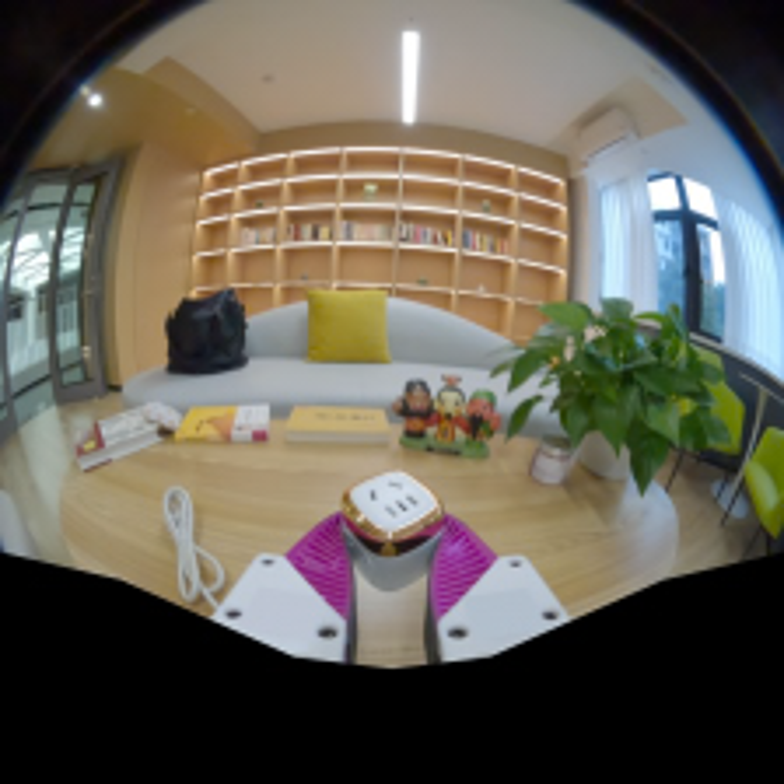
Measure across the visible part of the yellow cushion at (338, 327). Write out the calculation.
Physical span ~ 36.7 cm
Endpoints: (309, 327), (386, 327)
Span in the image = 386 - 309 = 77 px
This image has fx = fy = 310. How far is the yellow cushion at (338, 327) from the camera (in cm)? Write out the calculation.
Depth = focal length * physical span / span in the image = 310 * 36.7 / 77 = 147.8 cm
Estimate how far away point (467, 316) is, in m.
2.909
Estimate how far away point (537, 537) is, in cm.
34.4
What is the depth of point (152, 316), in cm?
197.4
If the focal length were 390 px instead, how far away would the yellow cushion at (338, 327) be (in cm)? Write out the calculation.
Depth = focal length * physical span / span in the image = 390 * 36.7 / 77 = 185.9 cm
